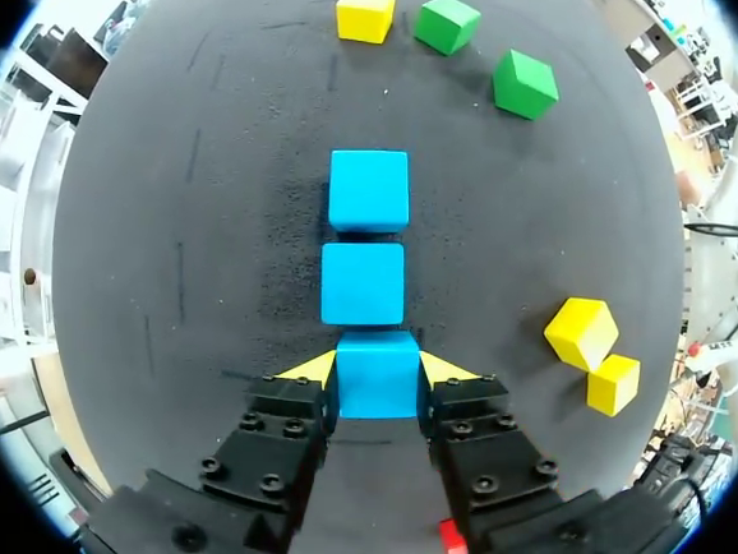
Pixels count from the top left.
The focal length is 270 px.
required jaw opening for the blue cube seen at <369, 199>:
1.2 in
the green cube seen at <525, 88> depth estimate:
4.4 in
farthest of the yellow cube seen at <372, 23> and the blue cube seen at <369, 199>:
the yellow cube
